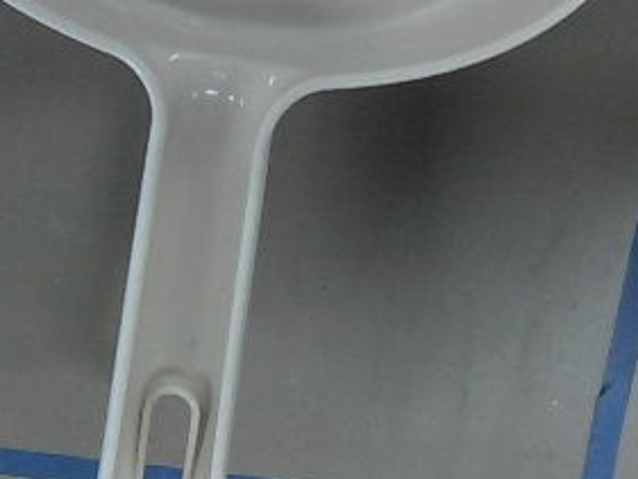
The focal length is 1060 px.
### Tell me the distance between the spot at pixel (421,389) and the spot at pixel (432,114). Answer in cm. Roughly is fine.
That's roughly 9 cm.

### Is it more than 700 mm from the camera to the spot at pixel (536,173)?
no

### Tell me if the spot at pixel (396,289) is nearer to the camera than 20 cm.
no

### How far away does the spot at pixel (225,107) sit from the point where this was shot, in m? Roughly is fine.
It's roughly 0.27 m from the lens.

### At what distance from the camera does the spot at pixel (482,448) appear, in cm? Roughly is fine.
Roughly 35 cm from the viewpoint.

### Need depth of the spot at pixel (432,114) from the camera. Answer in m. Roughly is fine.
Its depth is about 0.33 m.

